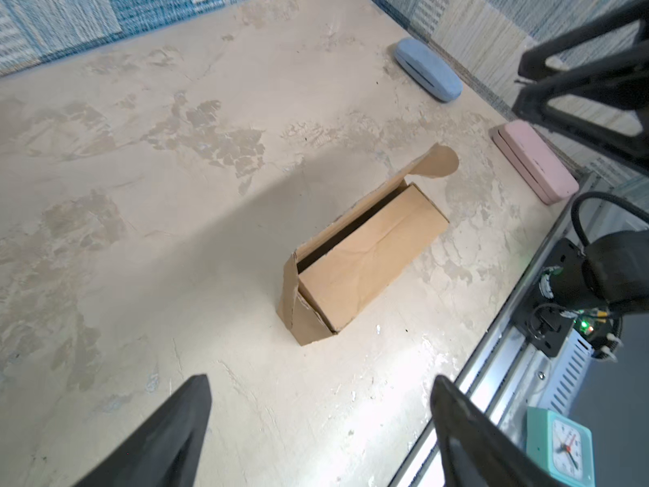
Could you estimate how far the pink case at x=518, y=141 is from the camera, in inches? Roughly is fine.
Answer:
Roughly 20 in.
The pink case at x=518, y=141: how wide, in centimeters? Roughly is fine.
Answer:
Roughly 7 cm.
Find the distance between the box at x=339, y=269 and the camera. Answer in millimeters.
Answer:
Roughly 213 mm.
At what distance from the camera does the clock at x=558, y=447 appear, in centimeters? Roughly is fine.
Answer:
Roughly 31 cm.
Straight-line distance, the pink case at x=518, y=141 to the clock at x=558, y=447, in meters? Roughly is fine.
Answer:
Roughly 0.45 m.
